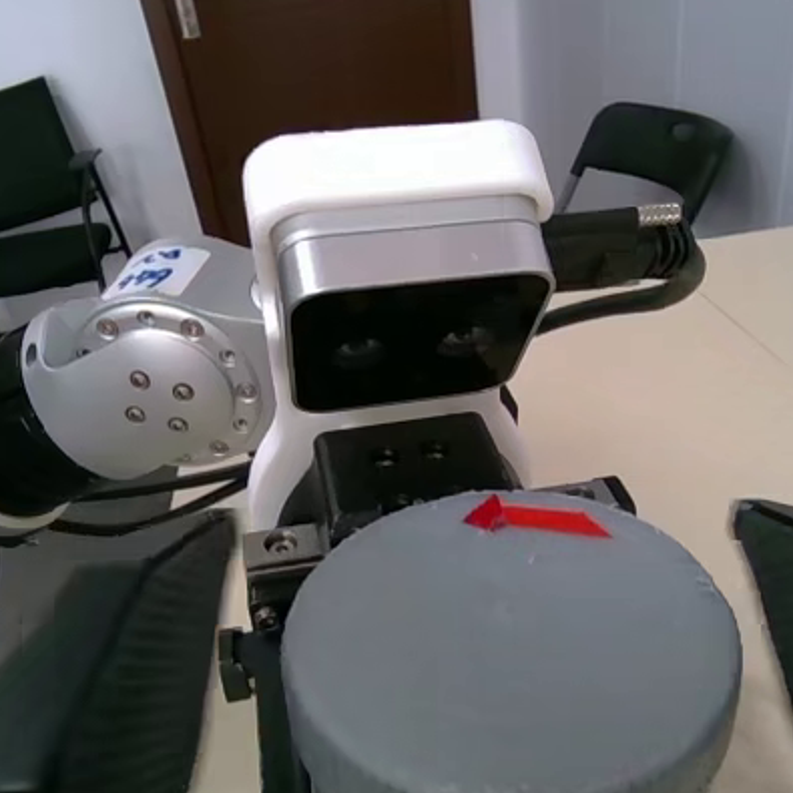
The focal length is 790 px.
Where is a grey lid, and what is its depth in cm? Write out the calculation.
Location: (512, 695)
Opposite edges: (286, 681), (739, 681)
Size in pixels = 739 - 286 = 453 px
Actual size: about 4.4 cm
Distance = focal length * actual size / size in pixels = 790 * 4.4 / 453 = 7.7 cm
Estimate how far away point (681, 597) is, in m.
0.083
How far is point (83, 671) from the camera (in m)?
0.064
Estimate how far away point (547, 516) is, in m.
0.097
